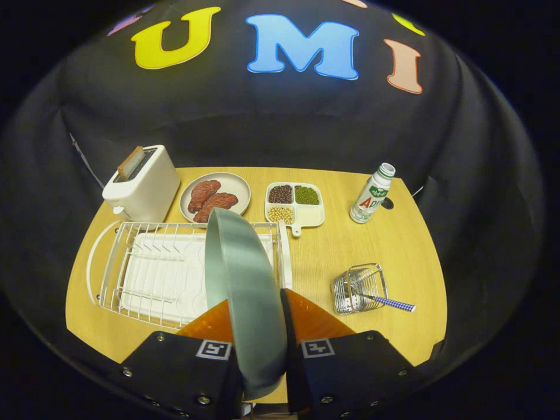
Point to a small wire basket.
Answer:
(358, 289)

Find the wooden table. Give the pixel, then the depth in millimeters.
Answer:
[403, 256], 421 millimeters

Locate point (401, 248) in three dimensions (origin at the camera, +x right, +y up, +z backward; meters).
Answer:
(0.335, -0.115, -0.440)

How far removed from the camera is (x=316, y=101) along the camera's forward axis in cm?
50.9

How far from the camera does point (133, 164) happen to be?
35.4 cm

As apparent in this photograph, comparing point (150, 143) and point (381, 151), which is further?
point (381, 151)

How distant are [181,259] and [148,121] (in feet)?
1.800

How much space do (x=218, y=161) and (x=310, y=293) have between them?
1.981ft

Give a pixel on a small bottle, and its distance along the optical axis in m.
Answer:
[371, 194], 0.402 m

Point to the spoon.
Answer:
(390, 301)

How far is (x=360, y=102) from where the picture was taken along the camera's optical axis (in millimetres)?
501

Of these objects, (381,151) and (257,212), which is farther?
(381,151)

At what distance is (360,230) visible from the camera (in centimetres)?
47.7

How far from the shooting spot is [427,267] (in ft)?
1.291

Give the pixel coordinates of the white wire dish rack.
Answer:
(152, 274)

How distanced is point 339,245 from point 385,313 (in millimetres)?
225

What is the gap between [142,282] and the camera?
318 mm

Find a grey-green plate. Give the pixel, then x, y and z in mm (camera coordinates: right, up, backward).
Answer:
[242,280], at (-18, -39, -86)

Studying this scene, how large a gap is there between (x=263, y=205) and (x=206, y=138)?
0.356m

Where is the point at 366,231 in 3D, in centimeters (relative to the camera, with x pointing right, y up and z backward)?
(23.2, -6.5, -47.4)

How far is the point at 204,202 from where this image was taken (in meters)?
0.480

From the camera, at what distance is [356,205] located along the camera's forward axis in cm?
46.6

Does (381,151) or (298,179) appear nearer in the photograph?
(298,179)
